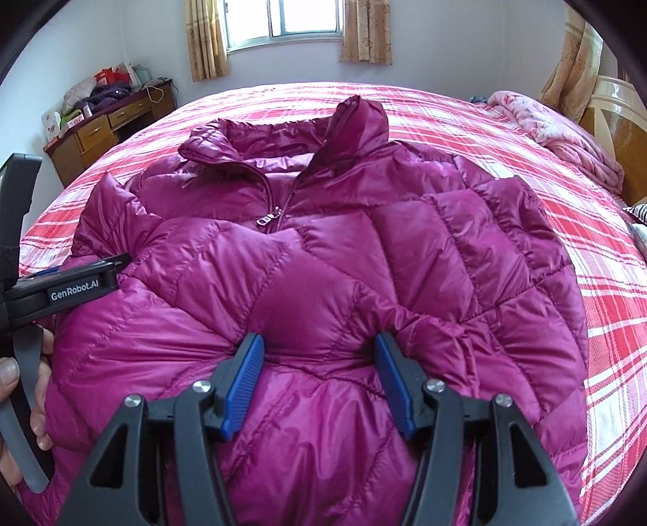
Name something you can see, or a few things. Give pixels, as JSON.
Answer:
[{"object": "crumpled blanket", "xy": [566, 137]}, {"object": "curtains", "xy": [204, 39]}]

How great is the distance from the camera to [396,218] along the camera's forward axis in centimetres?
14.4

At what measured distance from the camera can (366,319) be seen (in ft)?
0.37

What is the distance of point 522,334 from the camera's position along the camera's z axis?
9.2 centimetres

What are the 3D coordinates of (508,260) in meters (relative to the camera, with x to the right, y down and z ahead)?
(0.115, -0.009, 0.116)

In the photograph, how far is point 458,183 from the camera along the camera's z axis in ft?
0.55

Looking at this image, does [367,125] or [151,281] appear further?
[367,125]

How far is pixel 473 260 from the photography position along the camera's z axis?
121 mm

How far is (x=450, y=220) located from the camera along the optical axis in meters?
0.14

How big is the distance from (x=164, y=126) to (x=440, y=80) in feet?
6.04

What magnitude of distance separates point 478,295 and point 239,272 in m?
0.13

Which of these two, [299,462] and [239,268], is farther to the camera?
[239,268]

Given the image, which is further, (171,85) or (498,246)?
(171,85)

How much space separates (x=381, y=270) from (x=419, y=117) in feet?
1.60

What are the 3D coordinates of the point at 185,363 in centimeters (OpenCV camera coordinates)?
(-6.1, 4.1, 9.9)

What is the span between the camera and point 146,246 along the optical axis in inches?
5.98

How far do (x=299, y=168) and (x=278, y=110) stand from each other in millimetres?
373

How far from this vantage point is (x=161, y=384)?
3.44 inches
